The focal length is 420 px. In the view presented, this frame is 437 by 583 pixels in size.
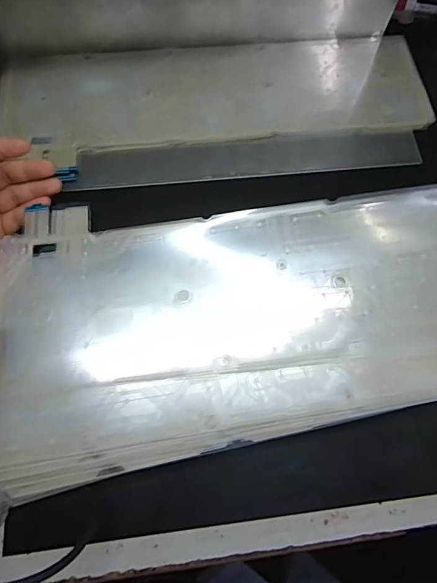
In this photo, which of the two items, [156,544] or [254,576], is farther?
[254,576]

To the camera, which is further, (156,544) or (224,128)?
(224,128)

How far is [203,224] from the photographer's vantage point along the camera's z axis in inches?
13.51

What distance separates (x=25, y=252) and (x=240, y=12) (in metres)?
0.325

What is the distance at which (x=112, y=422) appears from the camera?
307 mm

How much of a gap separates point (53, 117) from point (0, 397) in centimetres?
27.3

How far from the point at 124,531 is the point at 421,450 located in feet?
0.744

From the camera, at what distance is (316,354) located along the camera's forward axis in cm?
32.0

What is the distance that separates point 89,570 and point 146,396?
121 mm

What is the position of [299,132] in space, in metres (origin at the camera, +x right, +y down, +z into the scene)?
(0.083, -0.163, 0.418)

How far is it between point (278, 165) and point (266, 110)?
67 mm

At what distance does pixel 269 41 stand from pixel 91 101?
209 millimetres

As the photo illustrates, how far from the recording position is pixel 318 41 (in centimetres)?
45.7

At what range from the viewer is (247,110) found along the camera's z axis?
42.3cm

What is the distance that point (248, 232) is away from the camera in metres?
0.337

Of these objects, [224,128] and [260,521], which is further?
[224,128]

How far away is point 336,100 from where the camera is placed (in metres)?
0.431

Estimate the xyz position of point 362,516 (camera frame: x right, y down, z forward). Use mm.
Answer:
(105, 162, 317)

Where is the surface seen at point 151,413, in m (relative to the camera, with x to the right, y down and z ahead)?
(-0.048, 0.087, 0.310)

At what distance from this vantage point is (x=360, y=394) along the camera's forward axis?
1.030ft

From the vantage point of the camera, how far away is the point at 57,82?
426 mm
